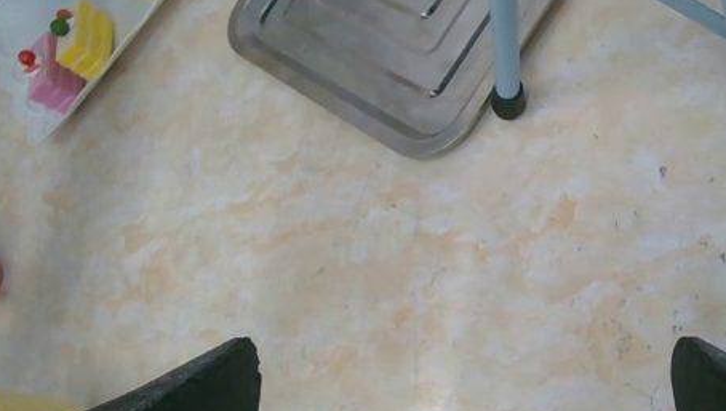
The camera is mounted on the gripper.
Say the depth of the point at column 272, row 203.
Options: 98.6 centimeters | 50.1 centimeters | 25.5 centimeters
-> 50.1 centimeters
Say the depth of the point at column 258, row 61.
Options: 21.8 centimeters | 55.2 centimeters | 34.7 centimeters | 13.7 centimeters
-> 55.2 centimeters
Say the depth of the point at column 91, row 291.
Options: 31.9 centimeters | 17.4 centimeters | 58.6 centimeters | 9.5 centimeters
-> 58.6 centimeters
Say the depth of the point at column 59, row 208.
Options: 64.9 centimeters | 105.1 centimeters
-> 64.9 centimeters
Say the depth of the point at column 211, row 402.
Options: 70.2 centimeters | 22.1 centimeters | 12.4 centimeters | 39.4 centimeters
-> 12.4 centimeters
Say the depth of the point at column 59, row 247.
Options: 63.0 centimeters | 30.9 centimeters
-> 63.0 centimeters
